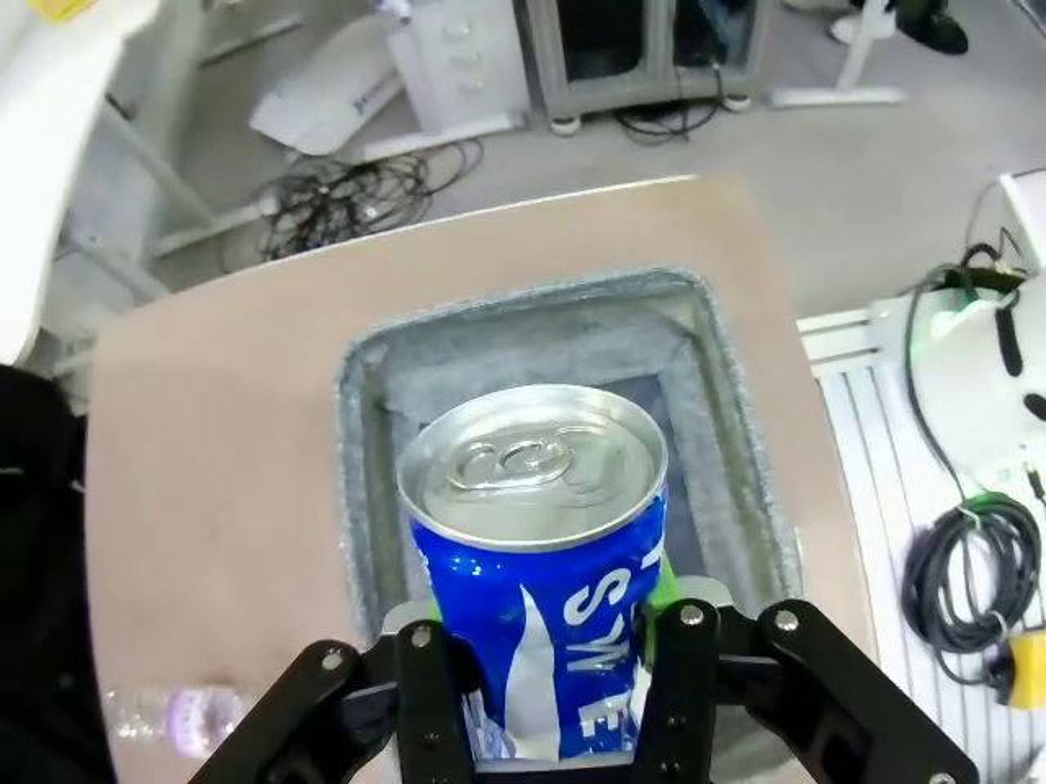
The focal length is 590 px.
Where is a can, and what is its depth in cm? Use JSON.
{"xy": [540, 556], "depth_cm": 9.8}
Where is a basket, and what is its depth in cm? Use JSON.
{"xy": [523, 311], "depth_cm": 34.7}
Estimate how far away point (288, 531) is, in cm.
39.0
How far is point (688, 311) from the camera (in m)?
0.347
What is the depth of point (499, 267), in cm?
42.8
